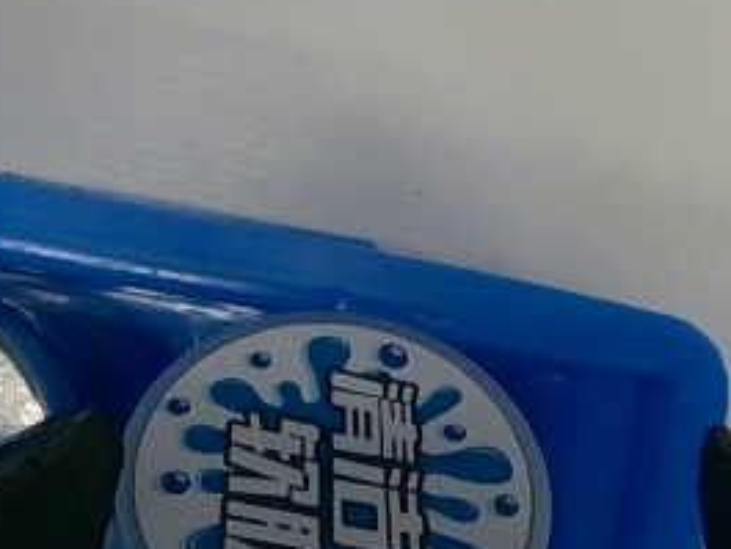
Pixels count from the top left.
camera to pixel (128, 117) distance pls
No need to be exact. Roughly 10in.
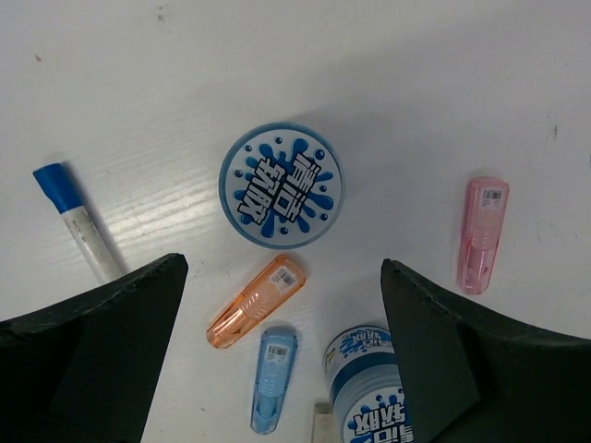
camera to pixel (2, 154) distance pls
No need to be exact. Roughly 9in.
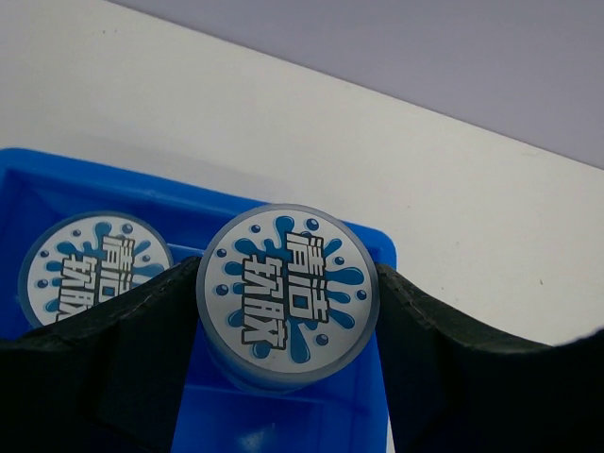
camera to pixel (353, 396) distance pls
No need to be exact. Roughly 7in.
